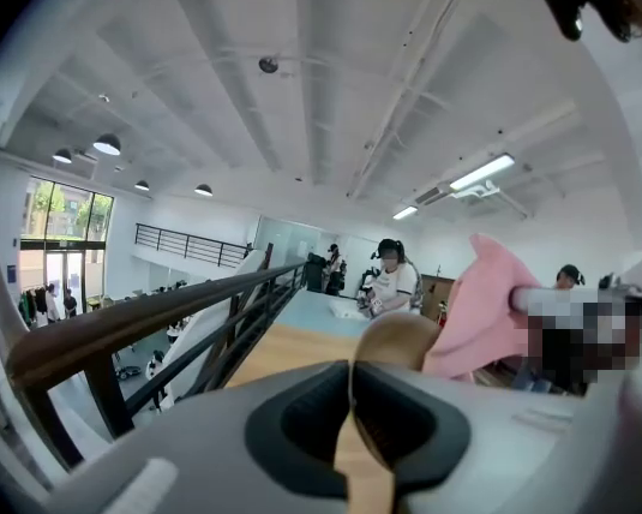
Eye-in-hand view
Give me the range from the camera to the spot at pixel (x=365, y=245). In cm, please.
606.6 cm

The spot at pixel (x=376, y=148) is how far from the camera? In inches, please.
121.2 in

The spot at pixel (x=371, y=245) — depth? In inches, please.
237.7 in

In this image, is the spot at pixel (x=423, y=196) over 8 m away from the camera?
no

